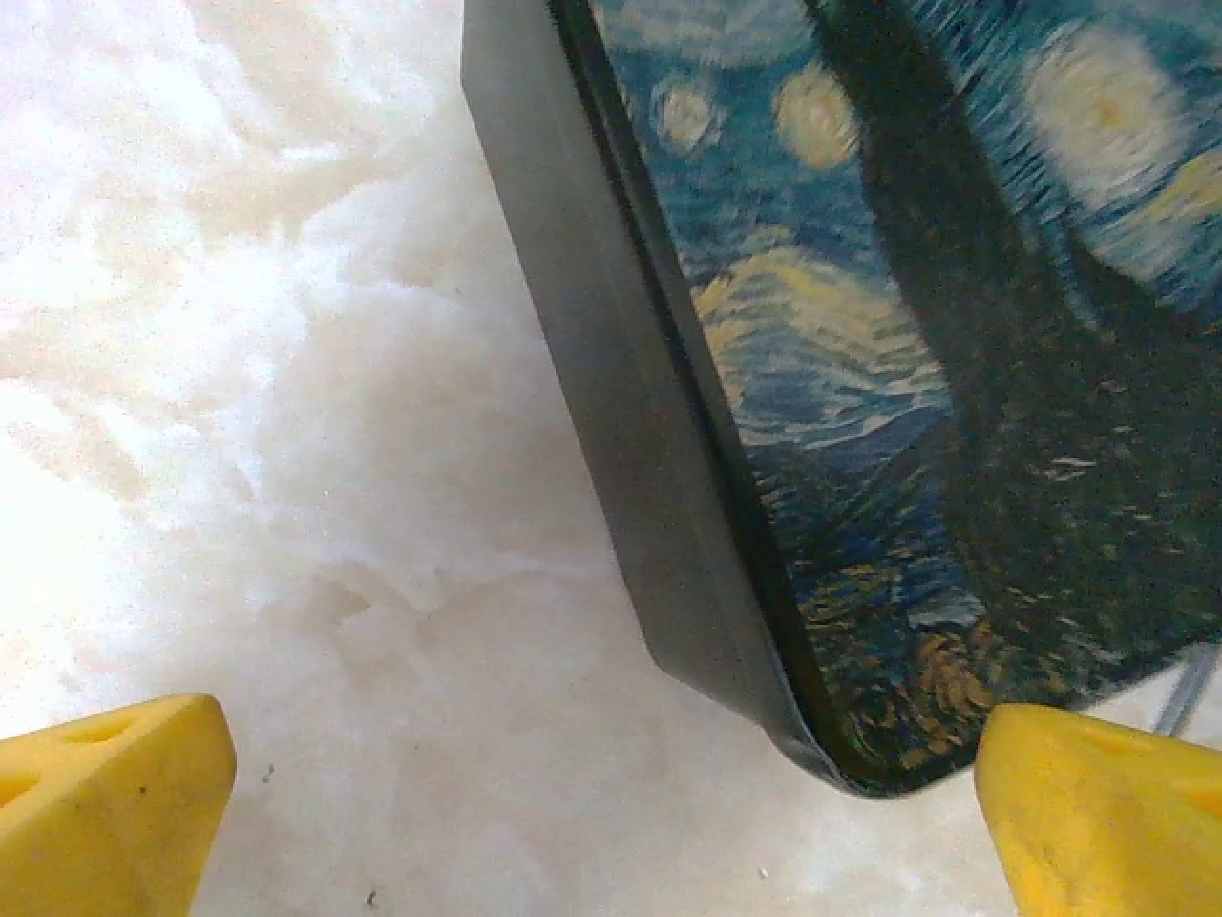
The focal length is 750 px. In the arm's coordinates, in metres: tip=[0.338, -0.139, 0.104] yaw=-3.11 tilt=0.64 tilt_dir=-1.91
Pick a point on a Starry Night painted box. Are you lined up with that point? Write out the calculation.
Starry Night painted box: pixel (871, 262)
Where the gripper would land if lowered vertically: (508, 656)
Offset right in the picture ~ 0.041 m
Offset up in the picture ~ 0.066 m
Picture right, in the arm's axes = (cos(yaw), sin(yaw)) = (cos(-3.11), sin(-3.11)) = (-1.000, -0.032)
Picture up, in the arm's axes = (-sin(yaw), cos(yaw)) = (0.032, -1.000)
Move = offset right * picture right + offset up * picture up = 0.041 * (-1.000, -0.032) + 0.066 * (0.032, -1.000) = (-0.039, -0.067) m
Goal = tip + move = (0.338, -0.139) + (-0.039, -0.067) = (0.299, -0.206) m
Length of the move = sqrt((-0.039)**2 + (-0.067)**2) = 0.078 m
Lined up (within 0.02 m)? 0.078 >= 0.02, so no
